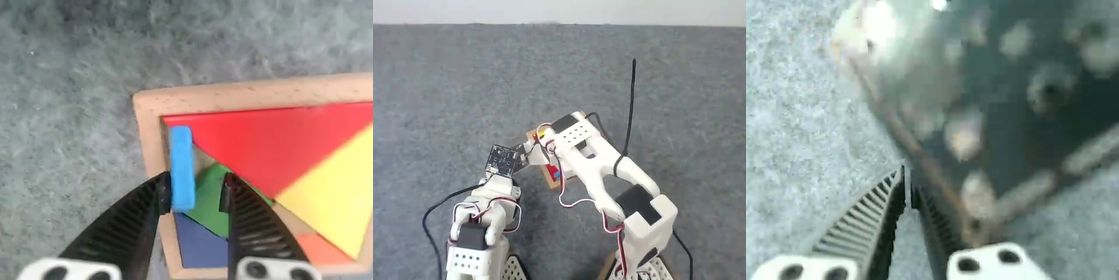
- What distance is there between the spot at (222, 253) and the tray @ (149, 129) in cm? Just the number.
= 9.2
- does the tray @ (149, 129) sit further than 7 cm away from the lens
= Yes
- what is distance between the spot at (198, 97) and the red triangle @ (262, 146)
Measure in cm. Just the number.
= 4.0
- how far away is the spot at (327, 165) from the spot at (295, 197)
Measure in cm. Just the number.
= 2.3
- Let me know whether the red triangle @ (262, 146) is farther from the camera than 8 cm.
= Yes
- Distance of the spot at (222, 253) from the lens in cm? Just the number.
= 16.2
